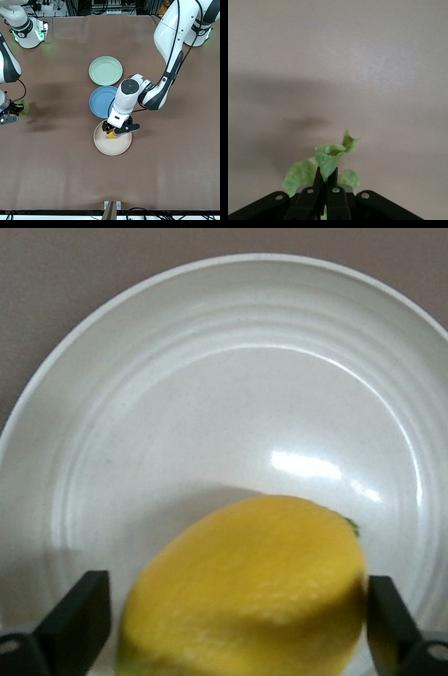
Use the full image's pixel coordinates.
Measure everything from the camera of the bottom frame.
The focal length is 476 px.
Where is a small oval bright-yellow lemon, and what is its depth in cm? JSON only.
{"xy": [246, 604], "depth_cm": 12.7}
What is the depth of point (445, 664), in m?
0.103
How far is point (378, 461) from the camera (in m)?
0.199
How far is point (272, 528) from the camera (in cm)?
14.3
